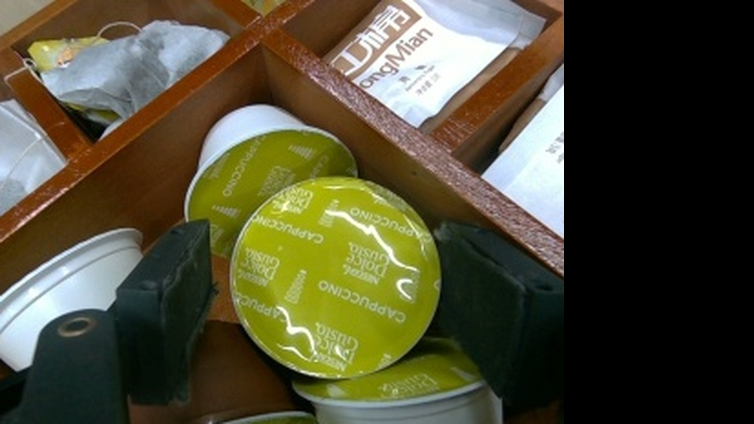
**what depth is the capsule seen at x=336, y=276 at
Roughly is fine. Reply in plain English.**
The z-distance from the camera to the capsule seen at x=336, y=276 is 10 centimetres.

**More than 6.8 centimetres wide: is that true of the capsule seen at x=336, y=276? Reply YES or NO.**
NO

